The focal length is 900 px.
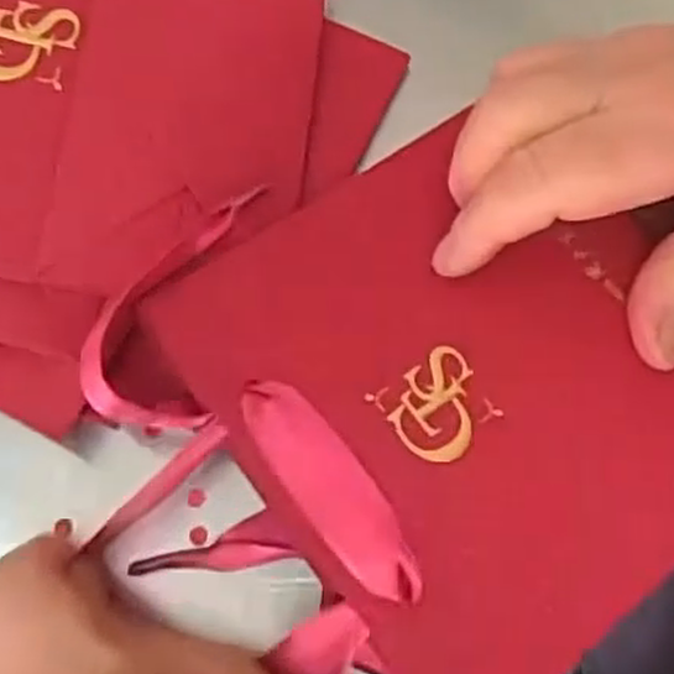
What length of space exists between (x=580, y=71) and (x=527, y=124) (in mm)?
22

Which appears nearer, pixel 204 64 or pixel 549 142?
pixel 549 142

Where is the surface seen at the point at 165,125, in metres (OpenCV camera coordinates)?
(-0.051, -0.063, 0.265)

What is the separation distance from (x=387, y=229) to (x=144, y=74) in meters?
0.087

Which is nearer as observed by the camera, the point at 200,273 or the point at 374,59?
the point at 200,273

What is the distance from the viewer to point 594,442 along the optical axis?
253mm

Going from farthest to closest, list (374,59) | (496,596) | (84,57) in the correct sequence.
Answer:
(374,59) > (84,57) > (496,596)

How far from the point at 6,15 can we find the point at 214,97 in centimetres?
6.4

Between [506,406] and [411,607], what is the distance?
6.1cm

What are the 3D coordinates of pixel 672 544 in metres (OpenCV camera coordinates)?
(0.088, 0.054, 0.243)

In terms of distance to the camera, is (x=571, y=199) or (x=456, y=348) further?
(x=456, y=348)

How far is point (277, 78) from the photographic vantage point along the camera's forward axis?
0.281 metres

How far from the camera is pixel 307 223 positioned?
266mm

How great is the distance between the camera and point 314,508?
0.763ft

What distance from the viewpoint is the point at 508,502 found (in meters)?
0.244

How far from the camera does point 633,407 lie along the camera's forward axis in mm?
257

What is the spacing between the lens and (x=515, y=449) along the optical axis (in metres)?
0.251

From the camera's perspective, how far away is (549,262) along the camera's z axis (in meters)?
0.273

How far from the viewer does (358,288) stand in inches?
10.37

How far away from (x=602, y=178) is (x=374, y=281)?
7.1cm

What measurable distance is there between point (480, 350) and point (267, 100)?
10.2 cm

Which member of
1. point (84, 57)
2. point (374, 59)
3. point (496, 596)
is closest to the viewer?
point (496, 596)

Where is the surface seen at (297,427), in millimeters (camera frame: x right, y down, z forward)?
(-10, 23, 241)
